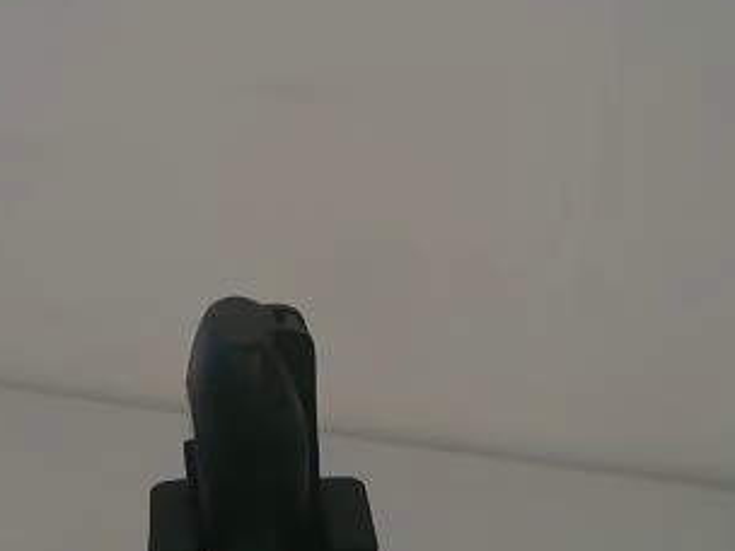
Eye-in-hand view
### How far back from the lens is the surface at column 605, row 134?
Approximately 44.7 cm.

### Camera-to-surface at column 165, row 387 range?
Approximately 53.2 cm.

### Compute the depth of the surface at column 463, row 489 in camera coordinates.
Approximately 48.5 cm.

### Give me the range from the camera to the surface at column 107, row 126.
Approximately 47.1 cm.

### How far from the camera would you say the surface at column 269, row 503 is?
Approximately 15.6 cm.

